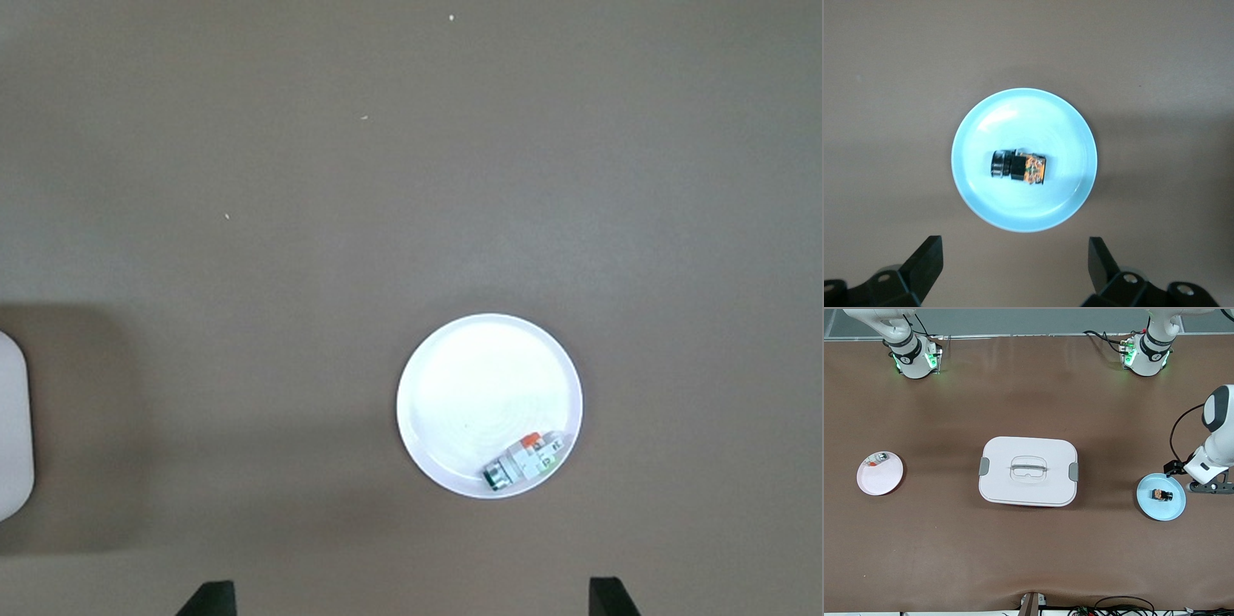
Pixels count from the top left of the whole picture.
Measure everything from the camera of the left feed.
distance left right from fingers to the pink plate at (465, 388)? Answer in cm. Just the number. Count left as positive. -2.8
